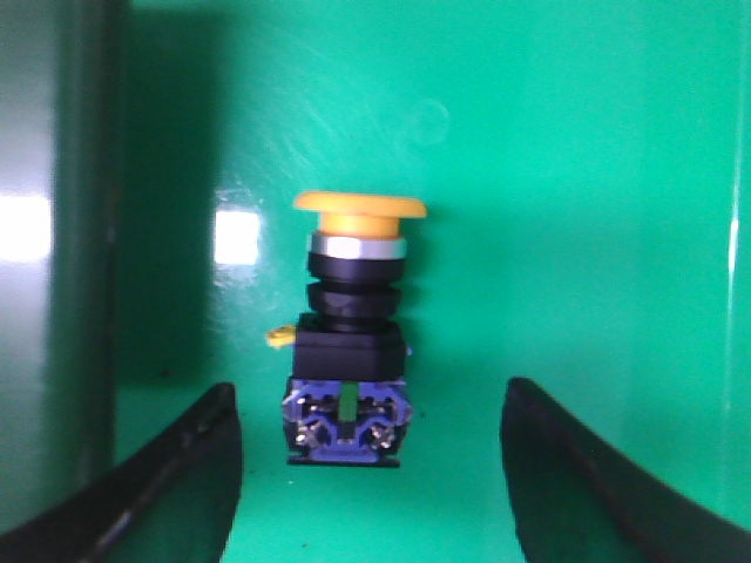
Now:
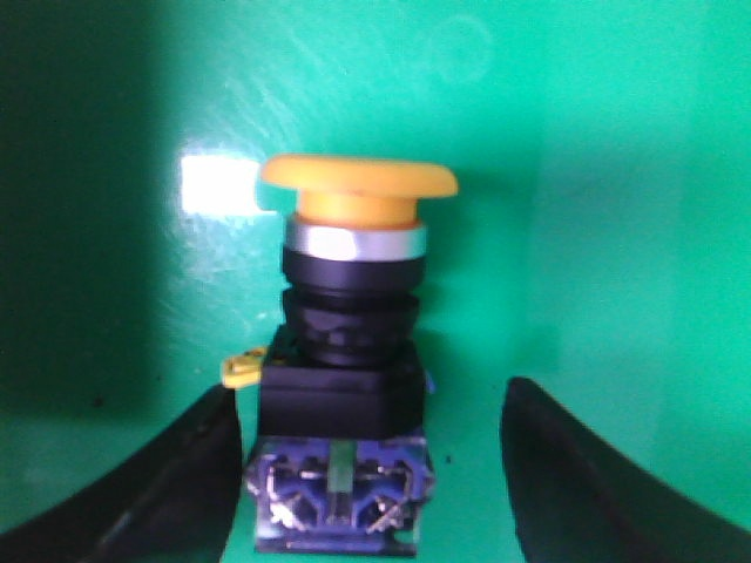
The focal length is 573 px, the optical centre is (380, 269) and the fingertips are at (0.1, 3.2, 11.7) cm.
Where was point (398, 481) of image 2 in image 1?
[387, 412]
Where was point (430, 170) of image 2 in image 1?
[408, 201]
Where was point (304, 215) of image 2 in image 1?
[324, 230]
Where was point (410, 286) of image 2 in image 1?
[394, 279]
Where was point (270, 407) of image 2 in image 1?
[300, 359]
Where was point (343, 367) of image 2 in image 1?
[350, 333]
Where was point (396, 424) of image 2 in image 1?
[385, 372]
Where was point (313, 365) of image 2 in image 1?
[330, 331]
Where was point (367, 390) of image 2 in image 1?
[367, 347]
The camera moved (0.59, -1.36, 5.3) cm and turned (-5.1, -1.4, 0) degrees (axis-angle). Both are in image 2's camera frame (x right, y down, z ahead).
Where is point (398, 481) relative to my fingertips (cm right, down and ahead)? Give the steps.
Same point in image 1: (387, 412)
Lens distortion: small
Without the rotation = (387, 412) rotated by (5.1, 1.4, 0) degrees = (401, 359)
Disparity in y = 359 − 481 = -122 px
Pixels from centre = 359 − 269 = 90 px
Depth = (focal length × move down − pixels from centre × move ahead) ÷ disparity = (573 × (-1.36) − 90 × 5.3) ÷ (-122) = (-779.28 − 477) ÷ (-122) = -1256.28 ÷ (-122) = 10.3 cm
Right of the camera = (x − centre x) × depth ÷ focal length = (398 − 380) × 10.3 ÷ 573 = 0.3 cm
Down from the camera = (y − centre y) × depth ÷ focal length = (481 − 269) × 10.3 ÷ 573 = 3.8 cm
From the fingertips = (right, down, depth) − fingertips = (0.3, 3.8, 10.3) − (0.1, 3.2, 11.7) = (0.2, 0.6, -1.4) cm
If I closed now, would that point be between the fingertips? yes
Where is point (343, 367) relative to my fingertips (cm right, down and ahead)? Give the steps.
Same point in image 1: (350, 333)
Lens distortion: small
Without the rotation = (350, 333) rotated by (5.1, 1.4, 0) degrees = (364, 282)
Disparity in y = 282 − 367 = -85 px
Pixels from centre = 282 − 269 = 13 px
Depth = (focal length × move down − pixels from centre × move ahead) ÷ disparity = (573 × (-1.36) − 13 × 5.3) ÷ (-85) = (-779.28 − 68.9) ÷ (-85) = -848.18 ÷ (-85) = 10.0 cm
Right of the camera = (x − centre x) × depth ÷ focal length = (343 − 380) × 10.0 ÷ 573 = -0.6 cm
Down from the camera = (y − centre y) × depth ÷ focal length = (367 − 269) × 10.0 ÷ 573 = 1.7 cm
From the fingertips = (right, down, depth) − fingertips = (-0.6, 1.7, 10.0) − (0.1, 3.2, 11.7) = (-0.7, -1.5, -1.7) cm
If I closed now, would that point be between the fingertips? no
